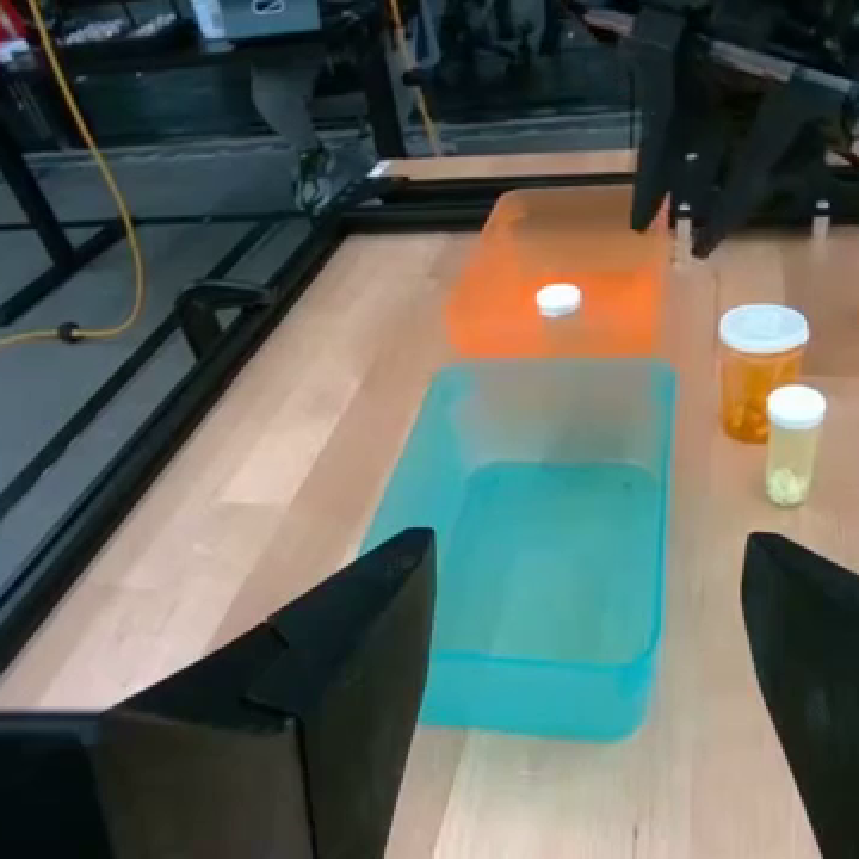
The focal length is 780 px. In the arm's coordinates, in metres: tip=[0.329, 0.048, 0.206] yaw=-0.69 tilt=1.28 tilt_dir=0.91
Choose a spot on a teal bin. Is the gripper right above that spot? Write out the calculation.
Teal bin: pixel (554, 561)
Where the gripper would land: below the picture
Error right in the picture ≈ -0.017 m
Error up in the picture ≈ 0.200 m
Picture right, in the arm's axes = (cos(yaw), sin(yaw)) = (cos(-0.69), sin(-0.69)) = (0.771, -0.637)
Picture up, in the arm's axes = (-sin(yaw), cos(yaw)) = (0.637, 0.771)
Move = error right × picture right + error up × picture up = -0.017 × (0.771, -0.637) + 0.200 × (0.637, 0.771) = (0.114, 0.165) m
Goal = tip + move = (0.329, 0.048) + (0.114, 0.165) = (0.443, 0.213) m
Distance to move = √(0.114² + 0.165²) = 0.201 m
Lined up (within 0.02 m)? 0.201 ≥ 0.02, so no
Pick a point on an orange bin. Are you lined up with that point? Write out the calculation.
Orange bin: pixel (554, 306)
Where the gripper would land: below the picture
Error right in the picture ≈ -0.006 m
Error up in the picture ≈ 0.334 m
Picture right, in the arm's axes = (cos(yaw), sin(yaw)) = (cos(-0.69), sin(-0.69)) = (0.771, -0.637)
Picture up, in the arm's axes = (-sin(yaw), cos(yaw)) = (0.637, 0.771)
Move = error right × picture right + error up × picture up = -0.006 × (0.771, -0.637) + 0.334 × (0.637, 0.771) = (0.208, 0.261) m
Goal = tip + move = (0.329, 0.048) + (0.208, 0.261) = (0.537, 0.309) m
Distance to move = √(0.208² + 0.261²) = 0.334 m
Lined up (within 0.02 m)? 0.334 ≥ 0.02, so no
